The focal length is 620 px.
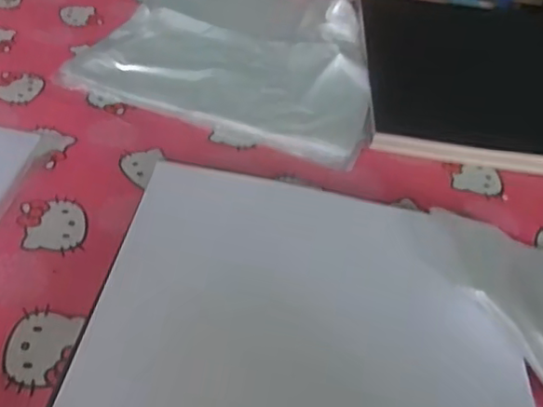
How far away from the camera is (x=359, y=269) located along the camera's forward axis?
2.162 ft

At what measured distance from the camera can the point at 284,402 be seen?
618 millimetres

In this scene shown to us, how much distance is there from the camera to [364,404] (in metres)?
0.597

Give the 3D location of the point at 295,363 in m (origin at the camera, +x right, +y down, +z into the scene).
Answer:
(0.022, 0.156, 0.628)

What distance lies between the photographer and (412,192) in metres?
0.815

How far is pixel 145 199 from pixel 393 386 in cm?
31.4

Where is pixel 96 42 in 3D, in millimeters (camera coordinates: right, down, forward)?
(-291, -267, 987)

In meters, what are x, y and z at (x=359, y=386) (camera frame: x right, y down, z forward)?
(0.080, 0.170, 0.605)

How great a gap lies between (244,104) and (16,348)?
19.29 inches

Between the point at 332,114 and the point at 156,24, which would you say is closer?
the point at 332,114

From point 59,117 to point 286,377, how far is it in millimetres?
464

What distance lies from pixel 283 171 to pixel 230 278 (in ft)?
0.665

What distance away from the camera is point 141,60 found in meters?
0.957

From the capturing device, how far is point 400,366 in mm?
597

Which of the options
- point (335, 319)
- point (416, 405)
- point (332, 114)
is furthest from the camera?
point (332, 114)

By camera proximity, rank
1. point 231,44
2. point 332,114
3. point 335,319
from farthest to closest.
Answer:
point 231,44, point 332,114, point 335,319

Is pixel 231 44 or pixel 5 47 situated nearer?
pixel 5 47

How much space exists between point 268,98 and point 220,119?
0.088 meters

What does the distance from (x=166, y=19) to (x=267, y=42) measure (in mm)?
189

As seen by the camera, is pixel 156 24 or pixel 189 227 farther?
pixel 156 24

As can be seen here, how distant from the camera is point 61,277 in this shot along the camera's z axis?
0.614 metres

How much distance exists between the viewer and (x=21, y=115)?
814mm

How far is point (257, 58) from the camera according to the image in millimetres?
1036
